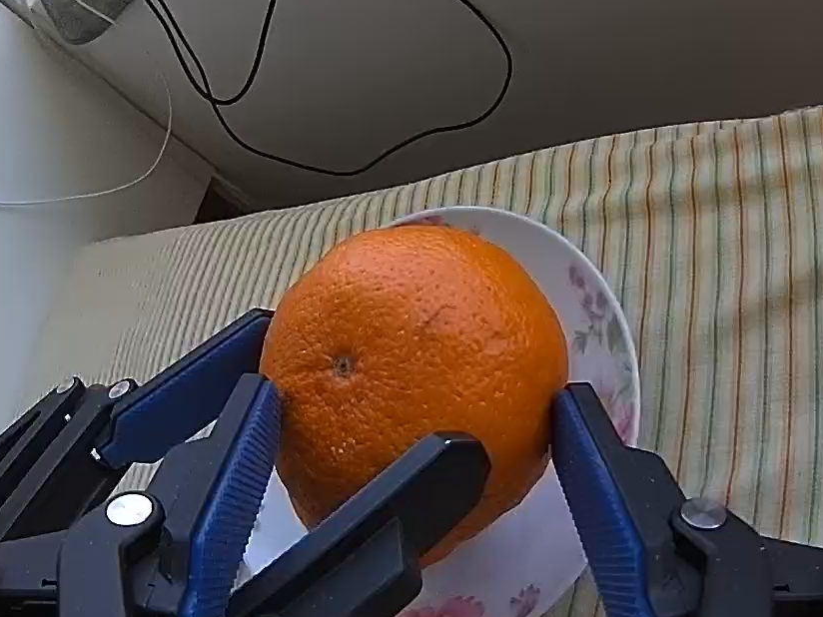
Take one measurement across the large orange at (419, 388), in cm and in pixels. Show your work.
Actual size ~ 5.8 cm
Edge pixels: (265, 340), (548, 428)
Size in pixels = sqrt((548 - 265)**2 + (428 - 340)**2) = 296 px
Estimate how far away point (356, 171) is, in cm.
65.6
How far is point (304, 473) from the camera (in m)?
0.109
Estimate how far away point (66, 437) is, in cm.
12.1
